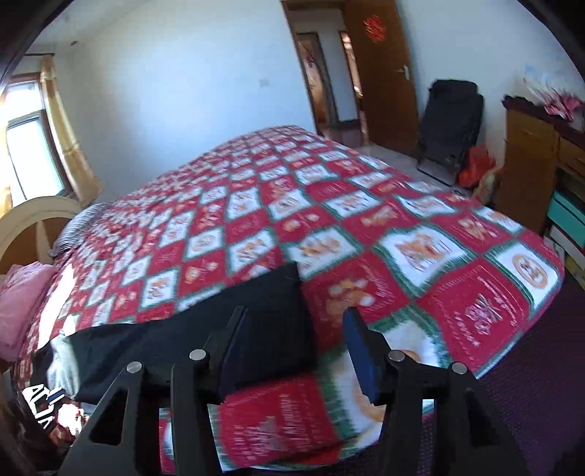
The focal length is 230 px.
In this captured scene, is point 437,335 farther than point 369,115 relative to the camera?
No

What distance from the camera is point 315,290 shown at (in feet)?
0.728

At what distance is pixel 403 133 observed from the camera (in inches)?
68.60

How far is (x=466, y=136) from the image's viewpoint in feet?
3.145

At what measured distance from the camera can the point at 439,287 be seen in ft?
0.501

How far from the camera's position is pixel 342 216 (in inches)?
12.99

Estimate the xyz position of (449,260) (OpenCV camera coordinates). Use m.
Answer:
(0.142, 0.008, 0.172)

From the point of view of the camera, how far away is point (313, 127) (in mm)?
2067

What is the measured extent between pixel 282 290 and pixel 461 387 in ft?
0.595

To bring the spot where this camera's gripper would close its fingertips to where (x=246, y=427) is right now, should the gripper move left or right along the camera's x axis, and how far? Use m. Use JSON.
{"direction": "left", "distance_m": 0.037}

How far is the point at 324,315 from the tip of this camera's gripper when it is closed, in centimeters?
6.8

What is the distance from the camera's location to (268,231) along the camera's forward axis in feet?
1.251

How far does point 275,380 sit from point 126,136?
256.6cm

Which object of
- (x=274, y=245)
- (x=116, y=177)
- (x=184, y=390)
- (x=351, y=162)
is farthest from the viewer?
(x=116, y=177)

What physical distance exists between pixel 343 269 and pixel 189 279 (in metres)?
0.255

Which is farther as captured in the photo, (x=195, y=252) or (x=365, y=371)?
(x=195, y=252)

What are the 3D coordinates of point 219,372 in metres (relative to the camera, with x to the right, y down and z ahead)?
(-0.026, 0.041, 0.067)

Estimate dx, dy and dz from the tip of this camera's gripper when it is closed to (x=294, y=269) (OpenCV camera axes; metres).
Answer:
(-0.001, -0.017, 0.115)

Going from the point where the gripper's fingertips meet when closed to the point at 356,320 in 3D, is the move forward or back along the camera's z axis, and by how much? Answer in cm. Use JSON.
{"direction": "back", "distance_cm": 3.2}

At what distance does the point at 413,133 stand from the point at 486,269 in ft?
6.669

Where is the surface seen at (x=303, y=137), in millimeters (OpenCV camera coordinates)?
(41, -500, 902)

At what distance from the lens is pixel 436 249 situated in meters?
0.191

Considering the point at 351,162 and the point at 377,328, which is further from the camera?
the point at 351,162

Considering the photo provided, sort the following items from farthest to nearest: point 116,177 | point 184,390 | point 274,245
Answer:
point 116,177, point 274,245, point 184,390

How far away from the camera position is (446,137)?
3.740 feet

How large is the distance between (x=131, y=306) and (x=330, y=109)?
3.270 m

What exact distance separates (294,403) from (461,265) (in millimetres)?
179
